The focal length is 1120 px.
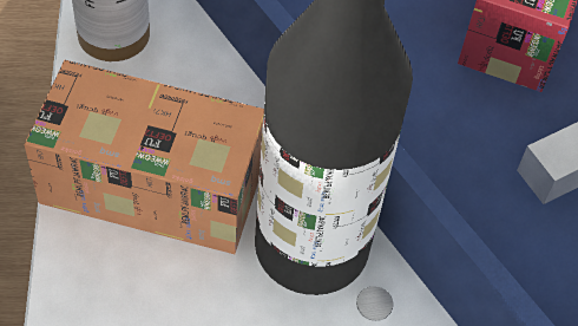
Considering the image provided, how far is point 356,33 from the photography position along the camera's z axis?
1.742ft

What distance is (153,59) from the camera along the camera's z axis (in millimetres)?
812

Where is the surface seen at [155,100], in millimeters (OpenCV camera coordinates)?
(-84, -39, 704)

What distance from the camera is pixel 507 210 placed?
0.757 m

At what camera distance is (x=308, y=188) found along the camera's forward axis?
0.611 meters

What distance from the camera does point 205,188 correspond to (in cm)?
67.1

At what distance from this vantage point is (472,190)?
76.4 cm

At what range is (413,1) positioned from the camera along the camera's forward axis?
33.55 inches

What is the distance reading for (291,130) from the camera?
576 mm

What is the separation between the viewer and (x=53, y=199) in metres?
0.730
